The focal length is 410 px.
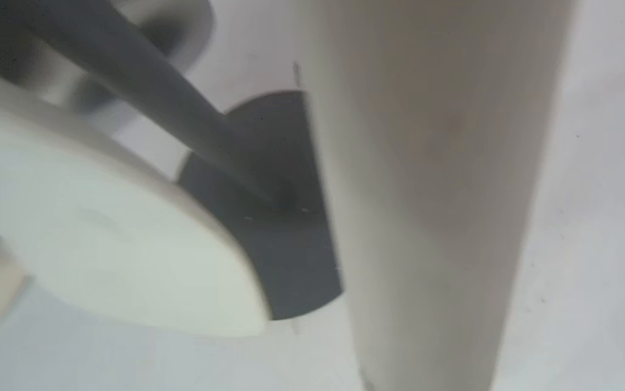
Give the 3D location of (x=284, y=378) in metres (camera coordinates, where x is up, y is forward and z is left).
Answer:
(-0.096, 0.240, 0.013)

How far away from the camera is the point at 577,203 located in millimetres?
231

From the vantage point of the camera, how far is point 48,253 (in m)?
0.143

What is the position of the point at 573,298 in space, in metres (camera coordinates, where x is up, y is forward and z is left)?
(-0.056, 0.218, -0.152)

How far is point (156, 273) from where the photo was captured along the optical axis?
145 mm

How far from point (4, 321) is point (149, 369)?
93mm

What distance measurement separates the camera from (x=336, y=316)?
24.3cm

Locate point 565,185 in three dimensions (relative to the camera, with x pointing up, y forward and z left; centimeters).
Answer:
(0.6, 23.5, -16.1)

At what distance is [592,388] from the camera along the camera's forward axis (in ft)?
0.672

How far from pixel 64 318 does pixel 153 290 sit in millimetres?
152

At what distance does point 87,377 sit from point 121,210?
18.5 centimetres

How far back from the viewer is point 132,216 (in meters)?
0.121

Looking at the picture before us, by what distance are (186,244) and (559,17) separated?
11.3 centimetres

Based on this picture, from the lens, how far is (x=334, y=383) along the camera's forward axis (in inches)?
9.22

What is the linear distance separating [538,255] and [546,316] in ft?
0.107

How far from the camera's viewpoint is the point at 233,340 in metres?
0.251

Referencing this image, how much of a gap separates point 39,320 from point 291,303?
150mm

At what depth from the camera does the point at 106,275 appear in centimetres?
15.1
